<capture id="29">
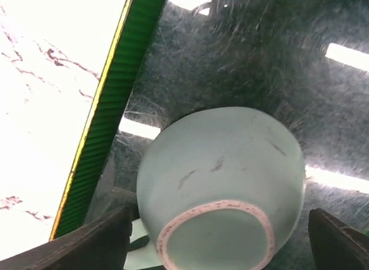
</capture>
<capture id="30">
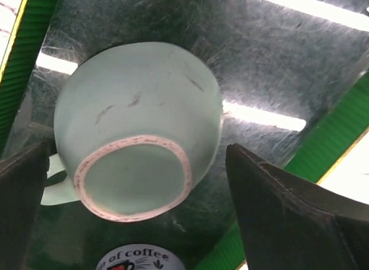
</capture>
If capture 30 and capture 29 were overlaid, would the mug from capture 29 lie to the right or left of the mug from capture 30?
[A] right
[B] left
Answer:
A
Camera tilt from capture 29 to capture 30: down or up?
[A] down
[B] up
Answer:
A
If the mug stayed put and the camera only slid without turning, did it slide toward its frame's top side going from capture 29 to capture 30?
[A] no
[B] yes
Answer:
A
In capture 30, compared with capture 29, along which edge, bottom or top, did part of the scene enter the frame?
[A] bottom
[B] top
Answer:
A
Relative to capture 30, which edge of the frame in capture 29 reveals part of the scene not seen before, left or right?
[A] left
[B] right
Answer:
A
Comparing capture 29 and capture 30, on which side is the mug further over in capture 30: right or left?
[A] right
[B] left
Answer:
B
